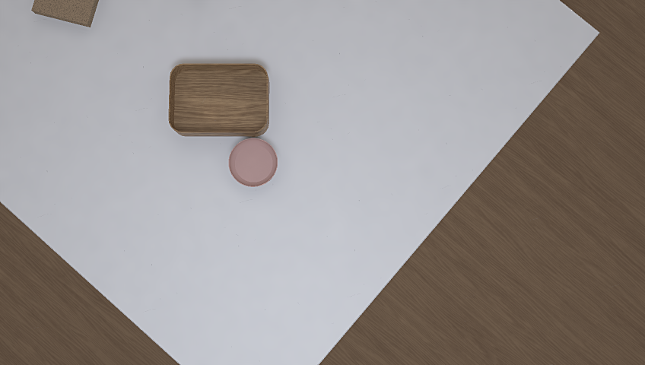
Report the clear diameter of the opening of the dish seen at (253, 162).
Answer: about 8.2 centimetres
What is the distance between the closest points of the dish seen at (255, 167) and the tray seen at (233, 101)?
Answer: about 0.6 centimetres
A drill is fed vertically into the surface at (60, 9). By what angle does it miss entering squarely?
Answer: about 0 degrees
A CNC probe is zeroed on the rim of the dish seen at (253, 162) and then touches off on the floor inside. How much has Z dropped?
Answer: about 1.3 centimetres
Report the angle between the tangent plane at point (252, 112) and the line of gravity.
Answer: about 90 degrees
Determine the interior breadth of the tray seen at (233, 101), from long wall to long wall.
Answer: about 11.6 centimetres
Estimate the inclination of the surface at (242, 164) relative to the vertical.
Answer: about 90 degrees
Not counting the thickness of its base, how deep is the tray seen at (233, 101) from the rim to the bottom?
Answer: about 3.3 centimetres
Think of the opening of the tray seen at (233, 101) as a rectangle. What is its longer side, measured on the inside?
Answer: about 16.4 centimetres
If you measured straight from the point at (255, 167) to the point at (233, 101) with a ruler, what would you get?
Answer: about 12.4 centimetres
